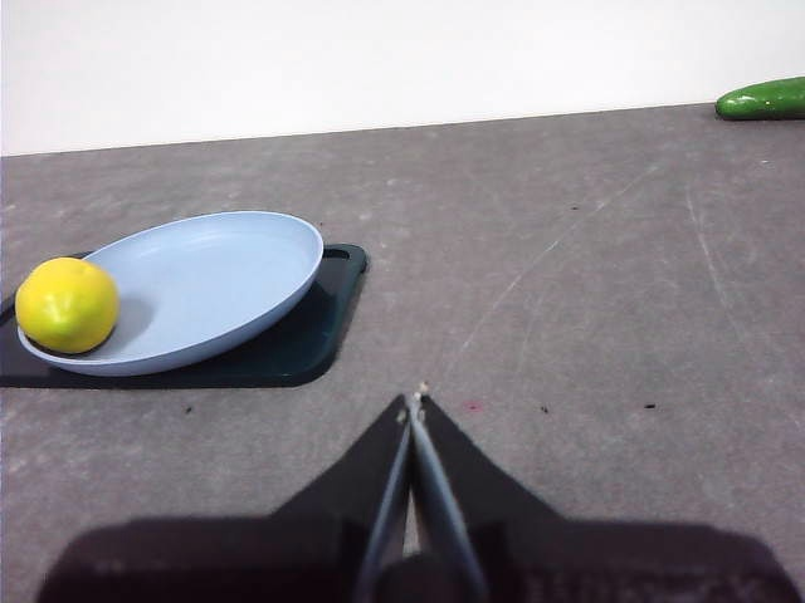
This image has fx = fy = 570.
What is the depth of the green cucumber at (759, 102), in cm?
64.9
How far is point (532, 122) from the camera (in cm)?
71.5
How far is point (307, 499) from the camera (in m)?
0.084
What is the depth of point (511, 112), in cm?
73.6
